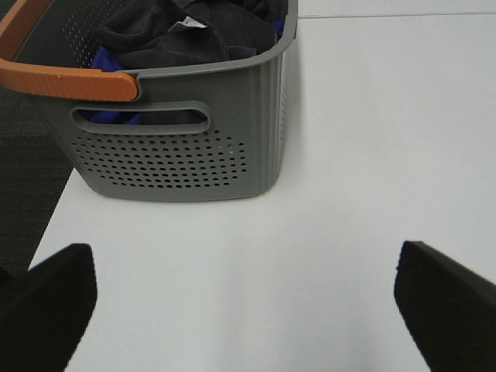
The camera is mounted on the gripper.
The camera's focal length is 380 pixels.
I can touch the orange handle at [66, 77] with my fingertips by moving 13.3 cm left, 3.4 cm up and 19.7 cm forward.
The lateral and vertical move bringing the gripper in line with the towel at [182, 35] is 6.8 cm left and 6.0 cm up.
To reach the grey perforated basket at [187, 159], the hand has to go left.
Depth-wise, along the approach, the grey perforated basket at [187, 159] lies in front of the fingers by 25.0 cm.
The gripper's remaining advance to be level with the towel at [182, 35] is 36.3 cm.
